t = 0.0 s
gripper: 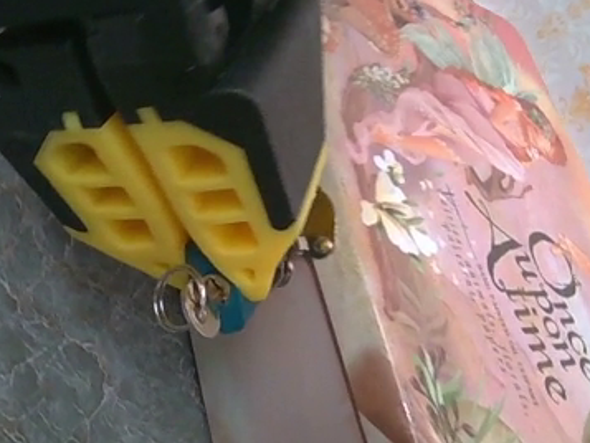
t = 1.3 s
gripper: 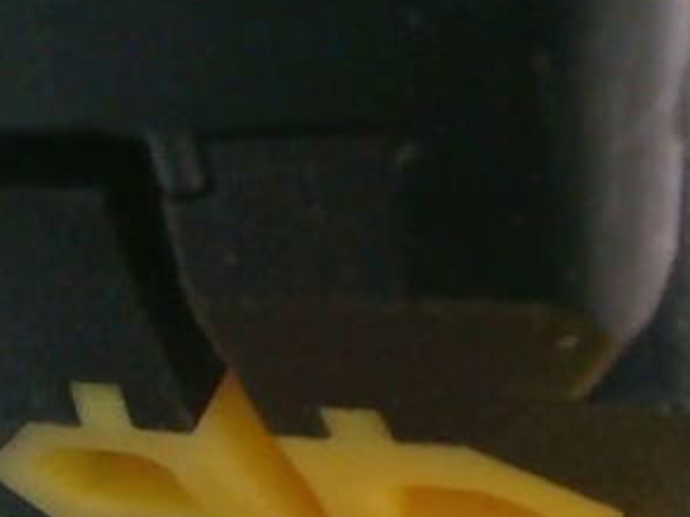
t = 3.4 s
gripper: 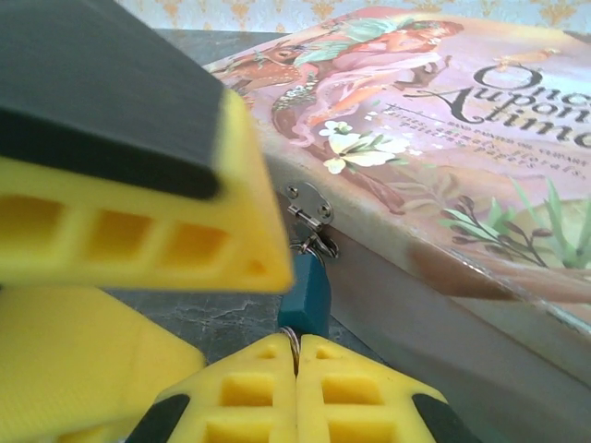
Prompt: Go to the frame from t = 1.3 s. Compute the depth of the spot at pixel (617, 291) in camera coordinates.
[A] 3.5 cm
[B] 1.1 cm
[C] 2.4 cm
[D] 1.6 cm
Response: A

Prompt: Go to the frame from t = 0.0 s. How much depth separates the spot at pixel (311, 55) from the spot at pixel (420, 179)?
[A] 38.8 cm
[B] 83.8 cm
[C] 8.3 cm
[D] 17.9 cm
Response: C

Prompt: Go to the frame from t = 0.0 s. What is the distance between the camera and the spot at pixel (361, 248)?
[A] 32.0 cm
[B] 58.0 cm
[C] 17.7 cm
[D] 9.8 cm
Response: C

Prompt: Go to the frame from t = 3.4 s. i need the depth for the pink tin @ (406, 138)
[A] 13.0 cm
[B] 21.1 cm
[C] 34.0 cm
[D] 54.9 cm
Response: A

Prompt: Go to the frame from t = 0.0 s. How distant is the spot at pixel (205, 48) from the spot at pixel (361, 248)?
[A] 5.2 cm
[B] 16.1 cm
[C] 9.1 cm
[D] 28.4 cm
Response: C

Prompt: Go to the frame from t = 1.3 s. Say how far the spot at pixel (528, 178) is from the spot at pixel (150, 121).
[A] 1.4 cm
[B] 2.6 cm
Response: A

